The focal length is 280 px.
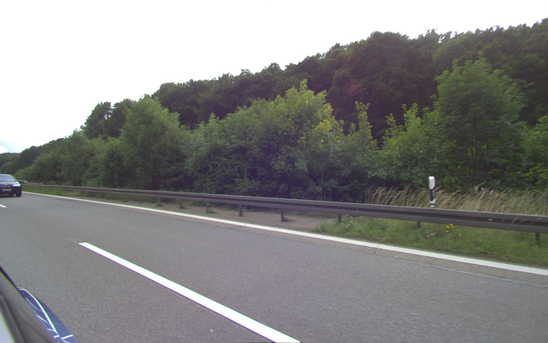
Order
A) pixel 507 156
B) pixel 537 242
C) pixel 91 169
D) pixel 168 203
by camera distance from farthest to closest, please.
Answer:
pixel 91 169
pixel 168 203
pixel 507 156
pixel 537 242

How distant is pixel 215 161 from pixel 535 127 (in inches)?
578

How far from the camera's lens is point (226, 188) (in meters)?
14.7

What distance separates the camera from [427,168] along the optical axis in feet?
38.3

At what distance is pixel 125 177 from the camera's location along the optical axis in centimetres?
2166

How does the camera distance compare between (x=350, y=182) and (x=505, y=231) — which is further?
(x=350, y=182)

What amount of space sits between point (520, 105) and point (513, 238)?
863 cm

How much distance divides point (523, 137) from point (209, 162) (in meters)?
14.0

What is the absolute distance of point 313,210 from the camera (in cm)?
787

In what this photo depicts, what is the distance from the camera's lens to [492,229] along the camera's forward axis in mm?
5722

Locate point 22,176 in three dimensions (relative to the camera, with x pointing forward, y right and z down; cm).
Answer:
(3815, -3305, 80)

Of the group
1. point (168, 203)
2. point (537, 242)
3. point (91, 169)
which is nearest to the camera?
point (537, 242)

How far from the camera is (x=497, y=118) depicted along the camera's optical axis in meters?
11.6

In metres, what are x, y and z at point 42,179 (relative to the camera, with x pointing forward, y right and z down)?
(33.47, -26.65, 1.04)

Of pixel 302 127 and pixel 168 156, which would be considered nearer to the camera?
pixel 302 127

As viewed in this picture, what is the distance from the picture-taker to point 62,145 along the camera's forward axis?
32.0 m

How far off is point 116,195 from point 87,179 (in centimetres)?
693

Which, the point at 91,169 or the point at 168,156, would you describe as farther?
the point at 91,169

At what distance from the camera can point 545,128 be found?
39.7ft

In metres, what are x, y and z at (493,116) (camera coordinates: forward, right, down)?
(11.48, 9.01, -2.10)

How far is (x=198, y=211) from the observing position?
12308 millimetres

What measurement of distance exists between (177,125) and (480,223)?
18242mm

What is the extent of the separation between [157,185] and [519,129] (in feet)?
63.7
